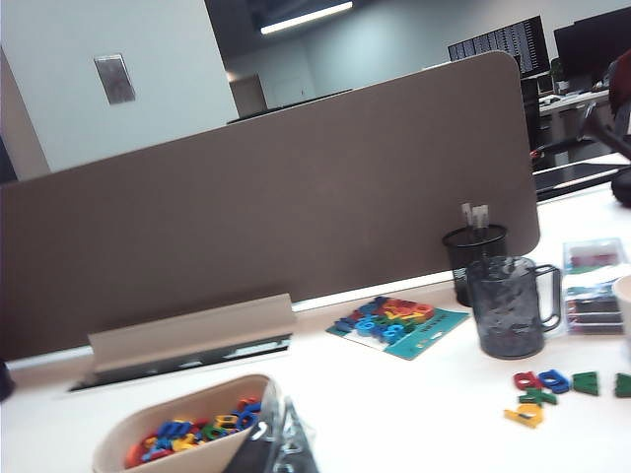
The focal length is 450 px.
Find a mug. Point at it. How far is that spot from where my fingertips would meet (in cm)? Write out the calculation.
Where the fingertips would meet: at (279, 409), depth ≈ 9.6 cm
Mug: at (503, 281), depth ≈ 48.5 cm
Ahead = object depth − fingertip depth = 48.5 − 9.6 = 38.9 cm
Right of the fingertips ≈ 20.5 cm
Down from the fingertips ≈ 1.3 cm
Total distance = √(ahead² + right² + down²) = √(38.9² + 20.5² + 1.3²) = 44.0 cm
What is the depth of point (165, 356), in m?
0.766
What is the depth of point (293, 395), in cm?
55.0
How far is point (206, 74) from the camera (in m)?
2.611
